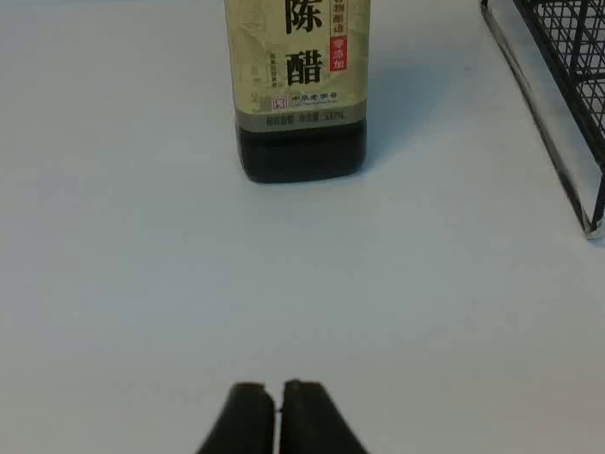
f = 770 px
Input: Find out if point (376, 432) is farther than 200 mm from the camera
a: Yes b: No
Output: a
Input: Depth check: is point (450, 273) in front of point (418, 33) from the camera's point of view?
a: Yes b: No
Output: a
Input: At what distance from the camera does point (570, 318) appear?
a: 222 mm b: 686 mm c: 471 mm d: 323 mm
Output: d
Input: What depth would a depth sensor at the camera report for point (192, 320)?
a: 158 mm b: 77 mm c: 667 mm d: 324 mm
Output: d
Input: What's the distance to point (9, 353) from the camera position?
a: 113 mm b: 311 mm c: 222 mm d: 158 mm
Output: b
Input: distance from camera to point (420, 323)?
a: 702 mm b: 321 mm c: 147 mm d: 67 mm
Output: b
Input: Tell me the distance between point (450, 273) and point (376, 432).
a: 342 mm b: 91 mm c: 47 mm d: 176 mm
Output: b
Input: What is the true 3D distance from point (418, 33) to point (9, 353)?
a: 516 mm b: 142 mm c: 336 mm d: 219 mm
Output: c
